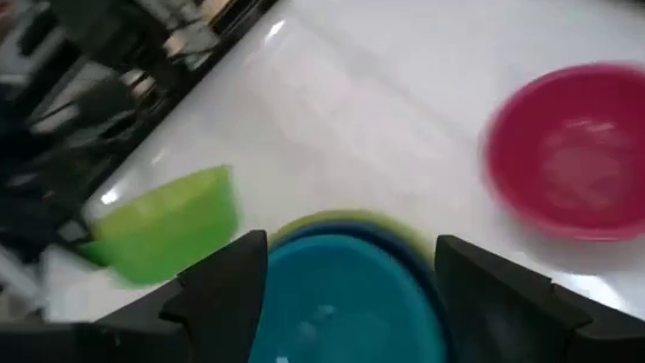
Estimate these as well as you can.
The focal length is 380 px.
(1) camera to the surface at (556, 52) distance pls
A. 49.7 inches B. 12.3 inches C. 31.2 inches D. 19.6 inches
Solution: B. 12.3 inches
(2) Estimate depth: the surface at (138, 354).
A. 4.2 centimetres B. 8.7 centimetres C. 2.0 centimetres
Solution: A. 4.2 centimetres
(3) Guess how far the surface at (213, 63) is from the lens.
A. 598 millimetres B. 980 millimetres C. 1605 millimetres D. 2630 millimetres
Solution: A. 598 millimetres
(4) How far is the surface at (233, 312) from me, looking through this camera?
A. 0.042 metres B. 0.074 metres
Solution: B. 0.074 metres
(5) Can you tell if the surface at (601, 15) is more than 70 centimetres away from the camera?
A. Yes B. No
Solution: B. No
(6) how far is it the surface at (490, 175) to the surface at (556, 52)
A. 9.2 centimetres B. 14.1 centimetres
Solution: B. 14.1 centimetres
